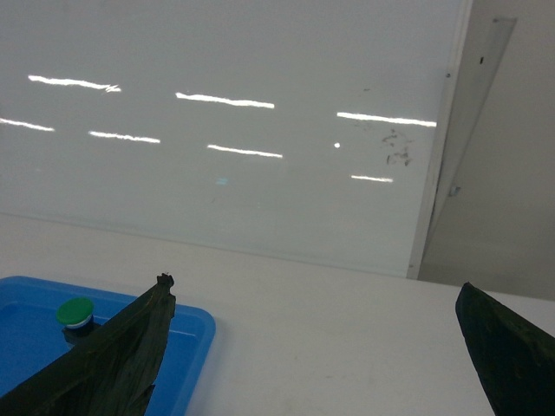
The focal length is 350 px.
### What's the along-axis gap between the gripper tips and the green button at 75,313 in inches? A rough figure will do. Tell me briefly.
About 8in along the axis.

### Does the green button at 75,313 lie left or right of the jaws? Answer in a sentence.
I'd say left.

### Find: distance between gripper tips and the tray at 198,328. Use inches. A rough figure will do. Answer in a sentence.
I'd put it at 16in.

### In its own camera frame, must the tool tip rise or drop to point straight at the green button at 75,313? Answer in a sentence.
Shift down.

